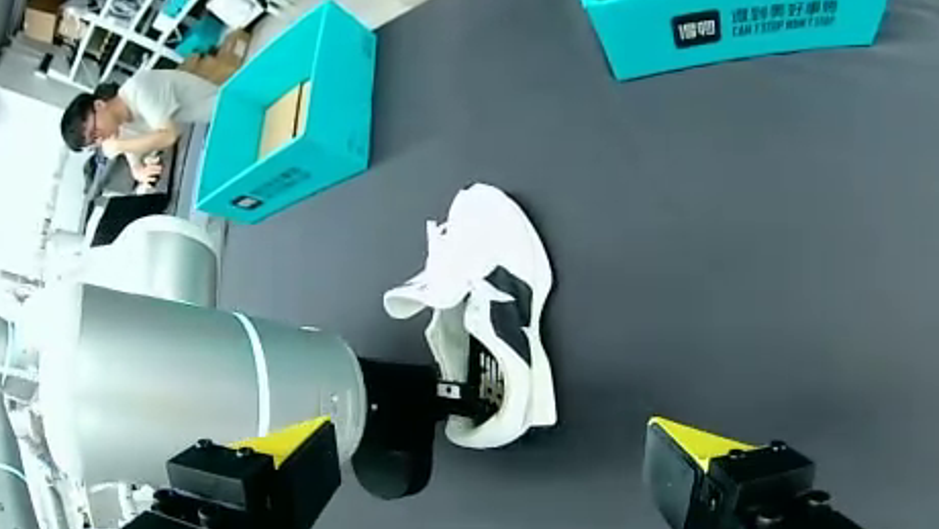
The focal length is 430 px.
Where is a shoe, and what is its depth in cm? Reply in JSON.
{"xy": [482, 286], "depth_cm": 42.1}
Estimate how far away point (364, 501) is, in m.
0.553
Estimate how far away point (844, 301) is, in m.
0.327
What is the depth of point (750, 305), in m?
0.375
